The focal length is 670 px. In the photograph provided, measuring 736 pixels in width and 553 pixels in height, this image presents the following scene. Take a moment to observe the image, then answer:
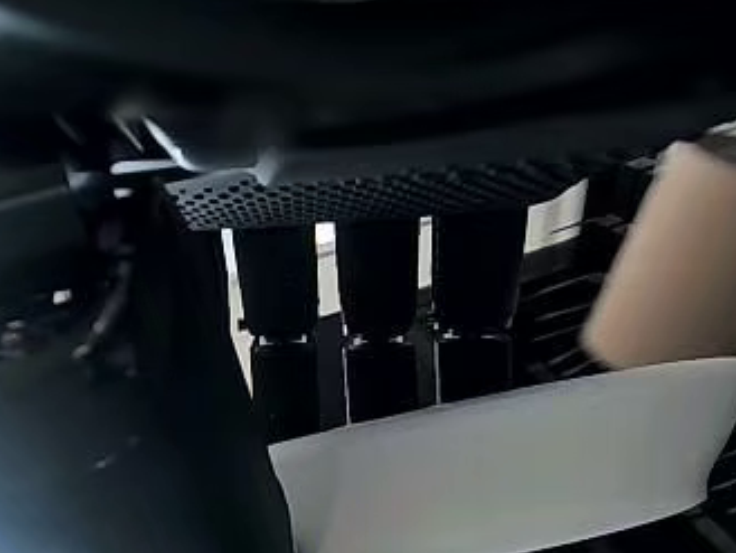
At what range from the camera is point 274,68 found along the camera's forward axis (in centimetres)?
5.0

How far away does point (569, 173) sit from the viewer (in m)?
0.08

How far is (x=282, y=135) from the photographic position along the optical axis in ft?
0.18

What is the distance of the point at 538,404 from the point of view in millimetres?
126

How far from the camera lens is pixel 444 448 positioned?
0.12 meters

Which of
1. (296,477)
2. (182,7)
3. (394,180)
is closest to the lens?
(182,7)

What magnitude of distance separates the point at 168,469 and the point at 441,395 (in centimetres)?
10.3

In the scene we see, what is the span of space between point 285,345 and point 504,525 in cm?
6.2

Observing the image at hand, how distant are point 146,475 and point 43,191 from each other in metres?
0.03

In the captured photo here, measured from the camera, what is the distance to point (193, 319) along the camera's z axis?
2.41 inches

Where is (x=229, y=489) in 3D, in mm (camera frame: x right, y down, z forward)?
(-14, 21, 63)

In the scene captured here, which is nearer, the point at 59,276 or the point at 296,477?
the point at 59,276

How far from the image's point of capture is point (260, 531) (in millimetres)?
67

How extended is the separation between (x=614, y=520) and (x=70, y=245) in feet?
0.39

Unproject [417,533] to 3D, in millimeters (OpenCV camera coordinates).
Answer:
(9, 47, 121)

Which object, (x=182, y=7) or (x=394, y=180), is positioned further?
(x=394, y=180)

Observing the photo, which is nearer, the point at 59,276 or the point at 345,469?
the point at 59,276

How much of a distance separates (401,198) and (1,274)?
0.173ft

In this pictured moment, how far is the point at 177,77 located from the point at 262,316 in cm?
10.1

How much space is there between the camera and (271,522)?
2.74 inches

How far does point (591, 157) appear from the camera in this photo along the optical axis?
0.212ft

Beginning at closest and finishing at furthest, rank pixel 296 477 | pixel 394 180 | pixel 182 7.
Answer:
pixel 182 7, pixel 394 180, pixel 296 477

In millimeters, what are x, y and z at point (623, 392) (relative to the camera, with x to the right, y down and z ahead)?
(47, 22, 130)
